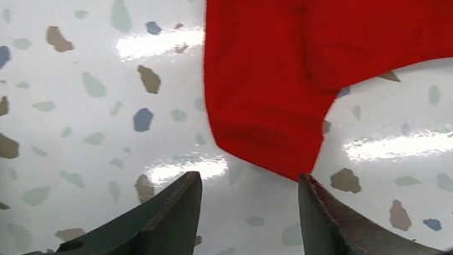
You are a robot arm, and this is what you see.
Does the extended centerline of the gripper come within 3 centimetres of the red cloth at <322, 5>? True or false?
False.
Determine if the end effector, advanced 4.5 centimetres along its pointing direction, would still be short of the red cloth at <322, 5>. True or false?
True.
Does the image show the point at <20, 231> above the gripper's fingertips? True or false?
False.
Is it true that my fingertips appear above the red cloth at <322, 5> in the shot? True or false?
False.
